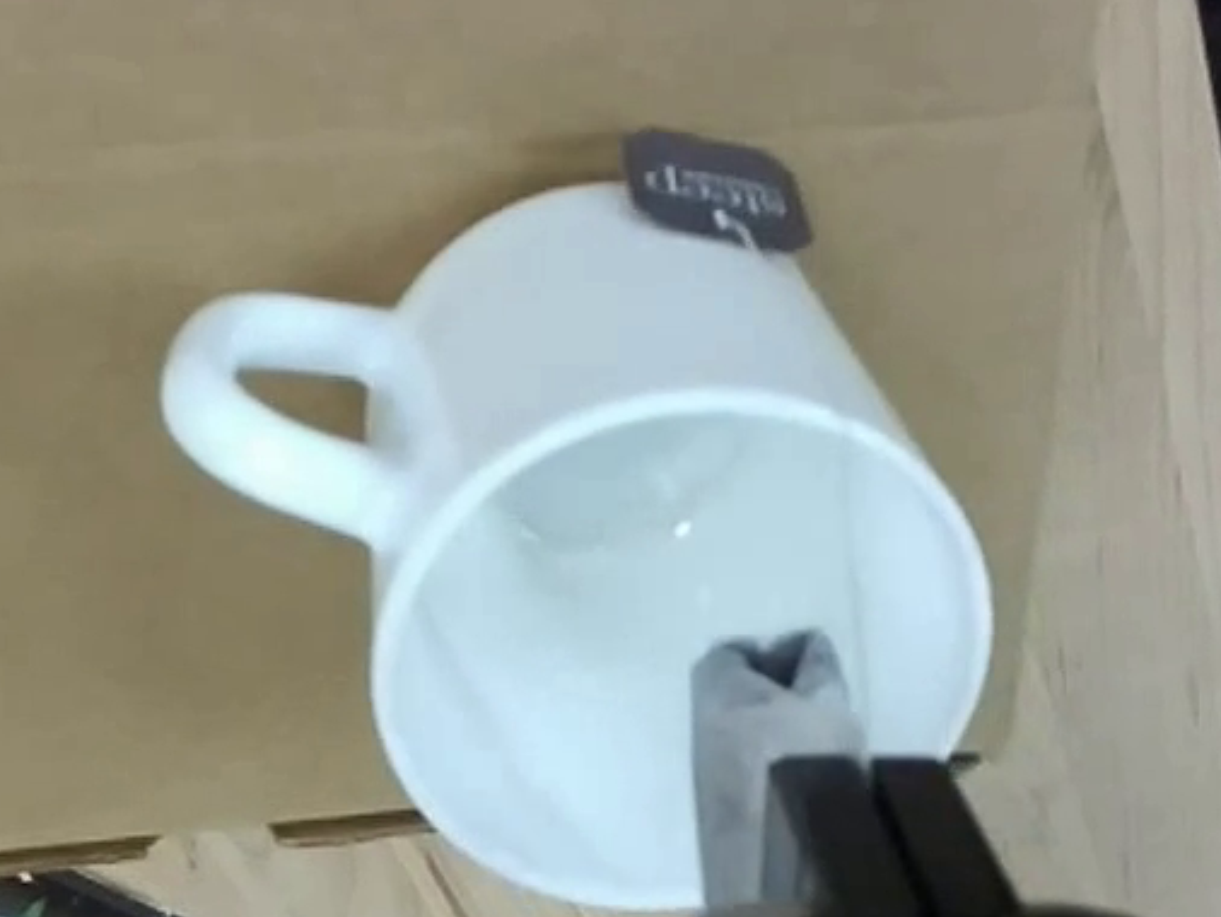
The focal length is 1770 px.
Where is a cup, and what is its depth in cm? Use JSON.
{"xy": [631, 483], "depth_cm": 28.5}
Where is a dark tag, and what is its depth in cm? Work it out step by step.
Location: (717, 189)
Opposite edges: (623, 167), (804, 209)
Span in the image = sqrt((804 - 623)^2 + (209 - 167)^2) = 186 px
True span: about 2.9 cm
Distance from the camera = focal length * true span / span in the image = 1770 * 2.9 / 186 = 27.6 cm
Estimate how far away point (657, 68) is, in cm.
27.0
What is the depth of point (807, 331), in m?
0.234
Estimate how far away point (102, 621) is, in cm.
31.4
